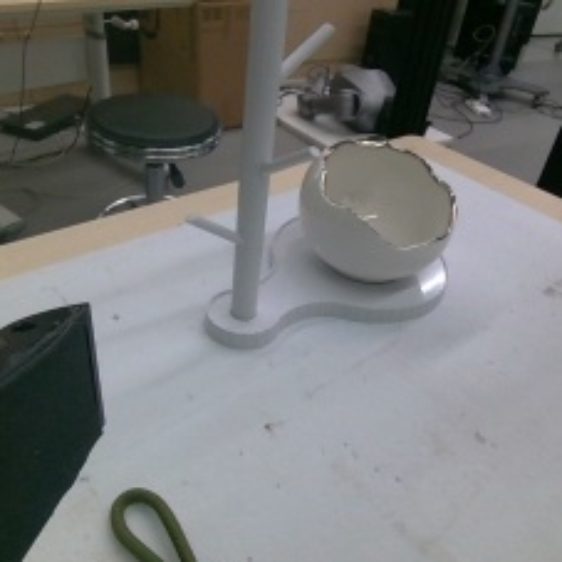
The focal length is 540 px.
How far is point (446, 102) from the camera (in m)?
3.33
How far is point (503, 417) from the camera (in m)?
0.39
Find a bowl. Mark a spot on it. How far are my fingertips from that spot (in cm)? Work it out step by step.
Where the fingertips would meet: at (351, 327), depth ≈ 11.2 cm
Bowl: at (377, 204), depth ≈ 50.5 cm
Ahead = object depth - fingertip depth = 50.5 - 11.2 = 39.3 cm
Right of the fingertips ≈ 6.2 cm
Down from the fingertips ≈ -9.2 cm
Distance = √(ahead² + right² + down²) = √(39.3² + 6.2² + (-9.2)²) = 40.8 cm
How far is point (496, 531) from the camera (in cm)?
31.2
